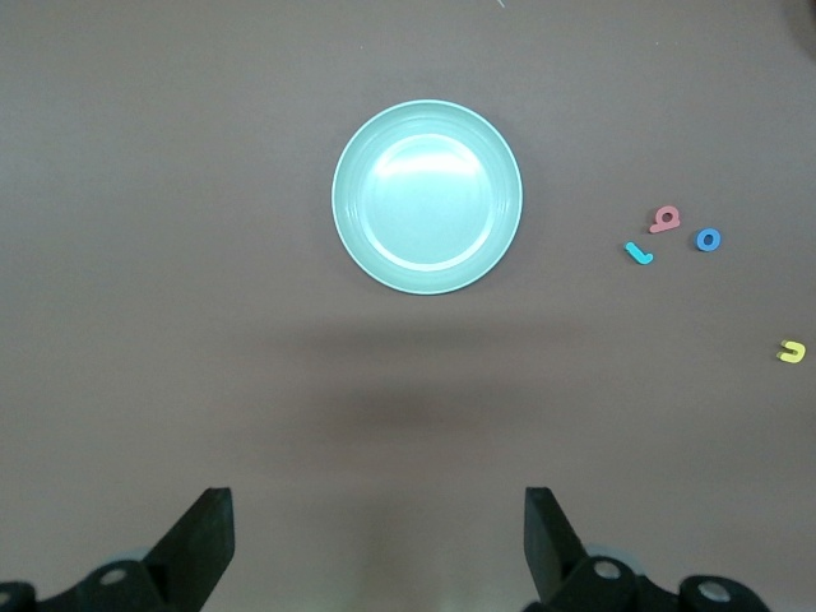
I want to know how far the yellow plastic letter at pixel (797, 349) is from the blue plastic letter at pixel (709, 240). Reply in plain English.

Close to 16.4 centimeters.

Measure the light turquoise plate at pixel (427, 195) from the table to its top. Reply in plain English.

It's 2.0 centimeters tall.

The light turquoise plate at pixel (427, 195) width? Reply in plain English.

That'd be about 19.6 centimeters.

